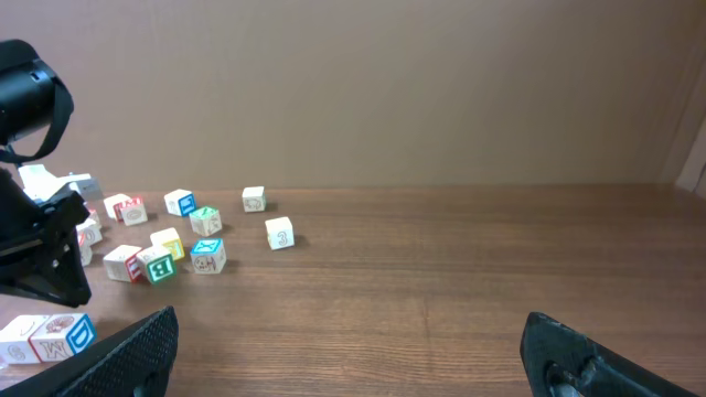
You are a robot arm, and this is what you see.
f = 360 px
Is the gripper located right or left of the baseball cube located at (x=280, y=231) in the camera view?
right
The cyan-faced cube located at (x=210, y=249) right of hand? Write 1 for yes and 0 for no.
0
Would the gripper's fingertips pass the cyan-faced cube located at (x=210, y=249) on a forward move of 200mm? Write 1 for yes and 0 for no.
0
